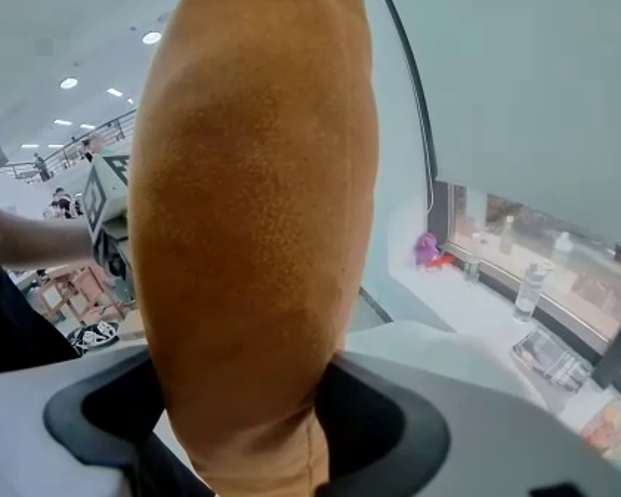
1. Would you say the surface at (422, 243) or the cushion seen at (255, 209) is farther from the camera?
The surface at (422, 243).
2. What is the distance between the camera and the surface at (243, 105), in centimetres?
Approximately 5.4 centimetres.
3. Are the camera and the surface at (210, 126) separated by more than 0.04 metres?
Yes.
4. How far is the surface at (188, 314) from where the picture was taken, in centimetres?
Approximately 6.7 centimetres.
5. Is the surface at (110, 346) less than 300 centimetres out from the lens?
Yes.
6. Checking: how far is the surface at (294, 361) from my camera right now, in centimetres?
Approximately 8.1 centimetres.
